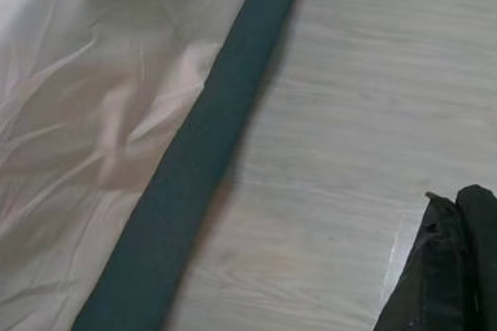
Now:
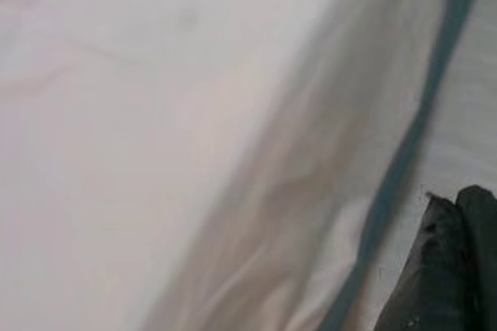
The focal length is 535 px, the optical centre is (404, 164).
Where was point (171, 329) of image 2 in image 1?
[10, 103]
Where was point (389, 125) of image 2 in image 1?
out of view
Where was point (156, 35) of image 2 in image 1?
out of view
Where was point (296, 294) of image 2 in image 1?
[142, 104]
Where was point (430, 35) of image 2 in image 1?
out of view
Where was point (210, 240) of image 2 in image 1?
[43, 36]
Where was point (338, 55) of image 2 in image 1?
out of view
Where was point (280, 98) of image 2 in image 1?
out of view
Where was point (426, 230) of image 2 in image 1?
on the gripper
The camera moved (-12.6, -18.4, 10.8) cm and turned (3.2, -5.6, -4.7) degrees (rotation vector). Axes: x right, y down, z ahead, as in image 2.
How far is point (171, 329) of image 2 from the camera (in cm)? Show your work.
Same point in image 1: (10, 103)
Lens distortion: small
With the camera's turn undone = (10, 103) rotated by (-3.2, 5.6, 4.7) degrees = (92, 108)
Shift in y = 108 - 329 = -221 px
Pixels from centre = 108 - 164 = -56 px
Depth = (focal length * move down - pixels from centre * move ahead) / shift = (535 * (-18.4) - (-56) * 10.8) / (-221) = (-9844 - (-604.8)) / (-221) = -9239.2 / (-221) = 41.8 cm
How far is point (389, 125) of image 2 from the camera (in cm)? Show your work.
Same point in image 1: out of view, so can't triangulate
Estimated depth: about 65.7 cm
